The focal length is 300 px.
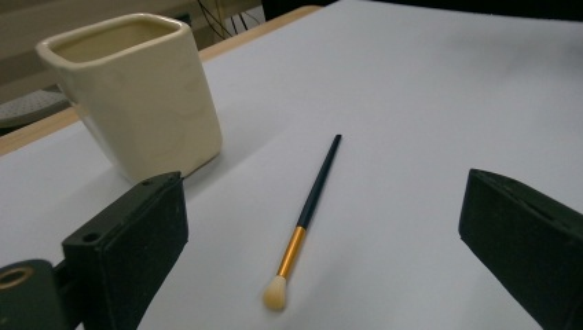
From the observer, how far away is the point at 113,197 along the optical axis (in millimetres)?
240

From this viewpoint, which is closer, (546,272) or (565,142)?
(546,272)

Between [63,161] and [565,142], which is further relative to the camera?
[63,161]

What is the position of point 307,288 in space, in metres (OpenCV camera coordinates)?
(0.009, 0.070, 0.170)

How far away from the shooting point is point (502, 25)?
0.430 m

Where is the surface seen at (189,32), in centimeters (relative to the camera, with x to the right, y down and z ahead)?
(-6.8, -8.8, 19.8)

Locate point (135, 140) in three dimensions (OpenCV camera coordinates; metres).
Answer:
(-0.104, -0.016, 0.198)

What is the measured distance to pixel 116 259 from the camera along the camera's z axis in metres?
0.061

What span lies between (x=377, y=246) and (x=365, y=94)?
7.42 inches

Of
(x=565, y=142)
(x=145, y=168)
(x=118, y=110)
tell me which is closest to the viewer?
(x=118, y=110)

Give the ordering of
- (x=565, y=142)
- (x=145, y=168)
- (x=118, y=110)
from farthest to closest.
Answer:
(x=565, y=142) → (x=145, y=168) → (x=118, y=110)

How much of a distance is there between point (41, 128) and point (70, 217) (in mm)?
214

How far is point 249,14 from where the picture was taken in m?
1.832

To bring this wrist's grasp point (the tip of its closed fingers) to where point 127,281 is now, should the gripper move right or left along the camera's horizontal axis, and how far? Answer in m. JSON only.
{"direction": "left", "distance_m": 0.045}

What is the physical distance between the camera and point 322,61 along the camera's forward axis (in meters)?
0.395

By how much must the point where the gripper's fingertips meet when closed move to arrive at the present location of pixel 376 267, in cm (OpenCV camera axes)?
(4.0, 5.3, 6.2)

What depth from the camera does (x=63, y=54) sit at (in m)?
0.206

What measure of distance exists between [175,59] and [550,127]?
1.003 ft

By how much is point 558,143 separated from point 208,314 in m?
0.288

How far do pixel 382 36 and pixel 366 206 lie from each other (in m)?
0.330

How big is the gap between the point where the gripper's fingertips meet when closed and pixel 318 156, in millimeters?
142

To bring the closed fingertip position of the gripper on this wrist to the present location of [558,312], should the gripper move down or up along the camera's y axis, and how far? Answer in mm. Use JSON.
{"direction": "down", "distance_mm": 24}

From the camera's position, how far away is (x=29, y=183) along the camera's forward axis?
0.857 ft

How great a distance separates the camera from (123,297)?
6.3cm

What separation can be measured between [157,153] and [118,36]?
0.327ft

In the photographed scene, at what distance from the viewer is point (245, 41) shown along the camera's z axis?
527 mm

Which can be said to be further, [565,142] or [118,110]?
[565,142]
